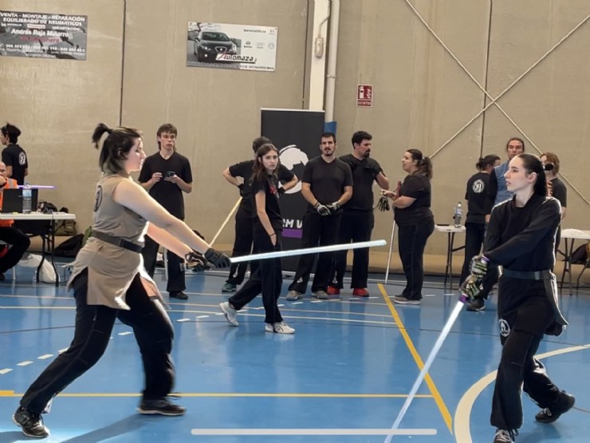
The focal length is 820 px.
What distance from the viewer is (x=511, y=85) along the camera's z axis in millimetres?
13977

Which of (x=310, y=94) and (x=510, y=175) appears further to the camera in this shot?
(x=310, y=94)

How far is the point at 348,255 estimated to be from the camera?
1339 centimetres

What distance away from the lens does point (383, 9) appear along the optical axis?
1399 cm

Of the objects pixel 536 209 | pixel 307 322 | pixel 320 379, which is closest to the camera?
pixel 536 209

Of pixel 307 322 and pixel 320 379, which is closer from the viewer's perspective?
pixel 320 379

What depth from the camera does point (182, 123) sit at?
14172mm

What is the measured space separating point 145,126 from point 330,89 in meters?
3.25

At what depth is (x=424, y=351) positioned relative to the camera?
7590 mm

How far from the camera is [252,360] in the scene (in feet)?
22.8

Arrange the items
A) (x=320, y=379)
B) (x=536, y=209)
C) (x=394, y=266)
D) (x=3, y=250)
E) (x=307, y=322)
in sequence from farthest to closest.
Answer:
(x=394, y=266) > (x=3, y=250) > (x=307, y=322) > (x=320, y=379) > (x=536, y=209)

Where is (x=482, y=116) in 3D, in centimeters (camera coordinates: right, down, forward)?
(322, -179, 1403)

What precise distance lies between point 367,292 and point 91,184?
5882 mm

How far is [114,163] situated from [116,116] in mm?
9500

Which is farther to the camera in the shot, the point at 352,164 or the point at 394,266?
the point at 394,266

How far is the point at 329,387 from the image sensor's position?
6258 millimetres

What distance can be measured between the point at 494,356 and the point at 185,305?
3.63 metres

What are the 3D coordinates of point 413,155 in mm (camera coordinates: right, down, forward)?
(1444, -807, 9984)

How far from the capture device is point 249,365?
680 centimetres

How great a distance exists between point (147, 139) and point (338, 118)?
10.9 feet

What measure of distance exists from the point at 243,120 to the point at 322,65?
1.66 meters

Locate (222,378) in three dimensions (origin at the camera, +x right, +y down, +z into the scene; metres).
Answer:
(-0.56, 1.22, 6.36)

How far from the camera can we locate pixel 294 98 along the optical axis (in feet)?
46.5
